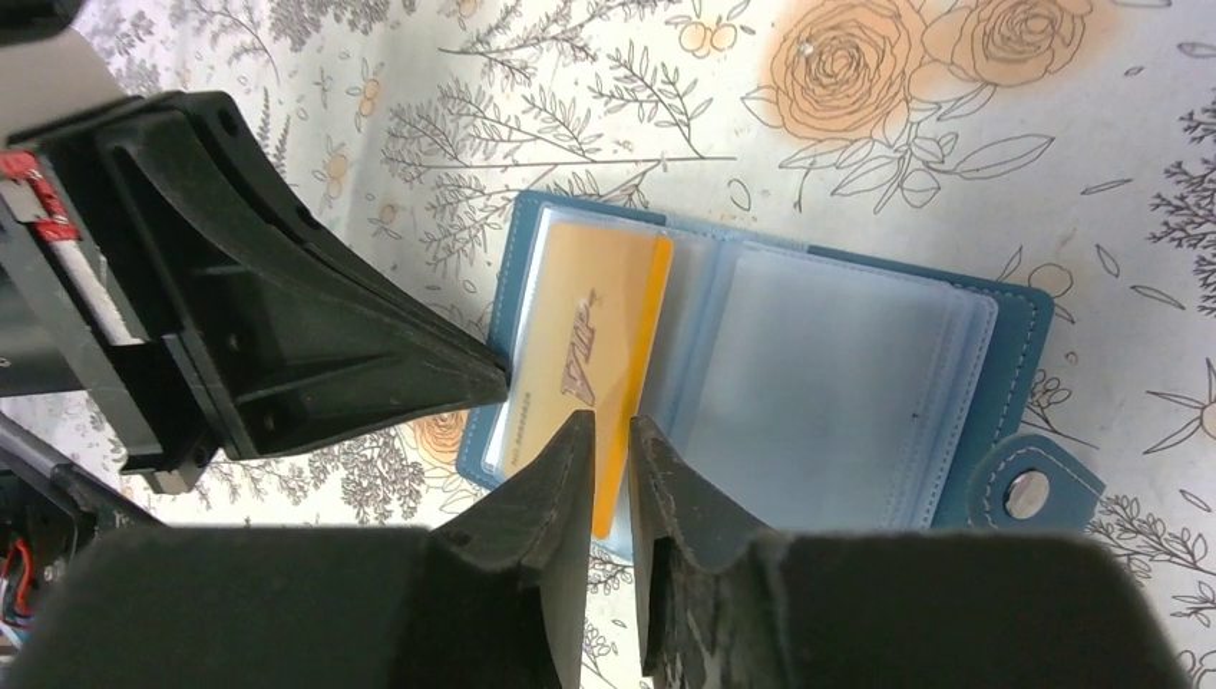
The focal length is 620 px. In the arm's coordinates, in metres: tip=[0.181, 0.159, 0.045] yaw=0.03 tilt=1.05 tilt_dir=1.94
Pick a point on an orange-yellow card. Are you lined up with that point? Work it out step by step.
Orange-yellow card: at (601, 280)
Spot straight below the gripper: (681, 423)
Offset right in the picture ~ -0.021 m
Offset up in the picture ~ 0.044 m
Picture right, in the arm's axes = (cos(yaw), sin(yaw)) = (cos(0.03), sin(0.03)) = (1.000, 0.030)
Picture up, in the arm's axes = (-sin(yaw), cos(yaw)) = (-0.030, 1.000)
Move = offset right * picture right + offset up * picture up = -0.021 * (1.000, 0.030) + 0.044 * (-0.030, 1.000) = (-0.022, 0.043) m
New position = tip + move = (0.181, 0.159) + (-0.022, 0.043) = (0.159, 0.202) m
Length of the move = sqrt((-0.022)**2 + 0.043**2) = 0.048 m
Lined up (within 0.02 m)? 0.048 >= 0.02, so no
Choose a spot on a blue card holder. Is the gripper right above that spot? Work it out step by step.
Blue card holder: at (968, 336)
Spot straight below the gripper: (681, 423)
Offset right in the picture ~ 0.076 m
Offset up in the picture ~ 0.022 m
Picture right, in the arm's axes = (cos(yaw), sin(yaw)) = (cos(0.03), sin(0.03)) = (1.000, 0.030)
Picture up, in the arm's axes = (-sin(yaw), cos(yaw)) = (-0.030, 1.000)
Move = offset right * picture right + offset up * picture up = 0.076 * (1.000, 0.030) + 0.022 * (-0.030, 1.000) = (0.075, 0.024) m
New position = tip + move = (0.181, 0.159) + (0.075, 0.024) = (0.256, 0.183) m
Length of the move = sqrt(0.075**2 + 0.024**2) = 0.079 m
Lined up (within 0.02 m)? 0.079 >= 0.02, so no
